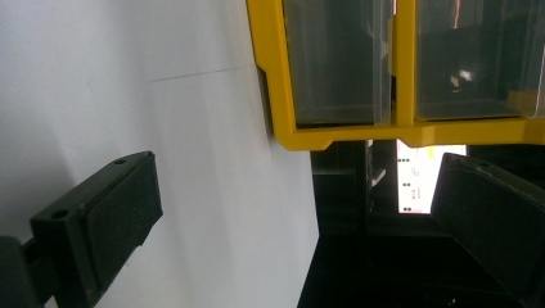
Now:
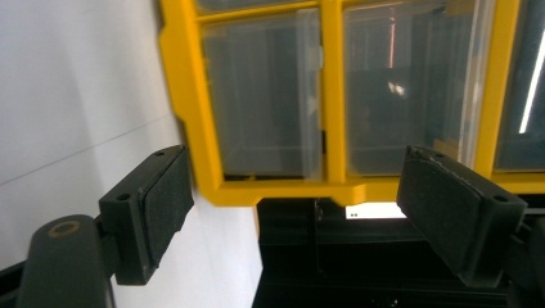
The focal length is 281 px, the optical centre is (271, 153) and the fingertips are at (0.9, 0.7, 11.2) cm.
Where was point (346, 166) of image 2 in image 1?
[415, 111]
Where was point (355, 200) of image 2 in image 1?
[423, 142]
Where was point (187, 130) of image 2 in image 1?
[267, 79]
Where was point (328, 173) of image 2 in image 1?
[397, 118]
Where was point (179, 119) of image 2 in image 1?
[260, 69]
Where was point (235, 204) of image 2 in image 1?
[307, 148]
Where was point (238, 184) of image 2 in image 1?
[310, 130]
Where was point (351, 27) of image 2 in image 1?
out of view
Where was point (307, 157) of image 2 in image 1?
[378, 101]
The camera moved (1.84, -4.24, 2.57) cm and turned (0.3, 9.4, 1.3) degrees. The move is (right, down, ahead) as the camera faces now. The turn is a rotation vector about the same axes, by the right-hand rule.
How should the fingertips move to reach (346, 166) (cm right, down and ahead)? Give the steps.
Match in image 1: (415, 111)
Lens distortion: small
Without the rotation = (415, 111) rotated by (-0.3, -9.4, -1.3) degrees = (360, 113)
Disparity in y = 113 - 166 = -53 px
Pixels from centre = 113 - 153 = -40 px
Depth = (focal length * move down - pixels from centre * move ahead) / disparity = (281 * (-4.24) - (-40) * 2.57) / (-53) = (-1191.44 - (-102.8)) / (-53) = -1088.64 / (-53) = 20.5 cm
Right of the camera = (x - centre x) * depth / focal length = (346 - 271) * 20.5 / 281 = 5.5 cm
Down from the camera = (y - centre y) * depth / focal length = (166 - 153) * 20.5 / 281 = 0.9 cm
From the fingertips = (right, down, depth) - fingertips = (5.5, 0.9, 20.5) - (0.9, 0.7, 11.2) = (4.6, 0.2, 9.3) cm
Would the fingertips close on that exact spot? no
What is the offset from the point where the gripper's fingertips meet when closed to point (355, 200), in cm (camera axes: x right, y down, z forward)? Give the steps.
Match in image 1: (423, 142)
Lens distortion: small
Without the rotation = (423, 142) rotated by (-0.3, -9.4, -1.3) degrees = (368, 141)
Disparity in y = 141 - 200 = -59 px
Pixels from centre = 141 - 153 = -12 px
Depth = (focal length * move down - pixels from centre * move ahead) / disparity = (281 * (-4.24) - (-12) * 2.57) / (-59) = (-1191.44 - (-30.84)) / (-59) = -1160.6 / (-59) = 19.7 cm
Right of the camera = (x - centre x) * depth / focal length = (355 - 271) * 19.7 / 281 = 5.9 cm
Down from the camera = (y - centre y) * depth / focal length = (200 - 153) * 19.7 / 281 = 3.3 cm
From the fingertips = (right, down, depth) - fingertips = (5.9, 3.3, 19.7) - (0.9, 0.7, 11.2) = (5.0, 2.6, 8.5) cm
Would the fingertips close on that exact spot? no
